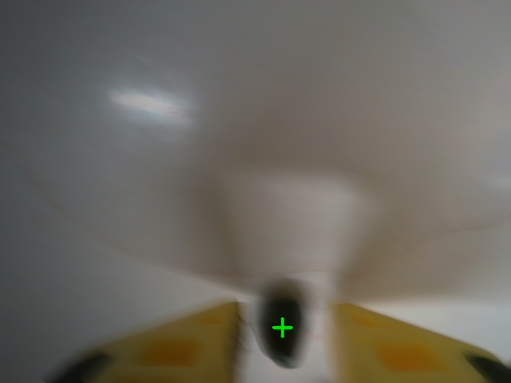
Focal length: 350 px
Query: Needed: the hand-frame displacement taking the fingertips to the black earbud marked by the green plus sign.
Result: You'd move 1 mm to the left, 0 mm down and 3 mm back.
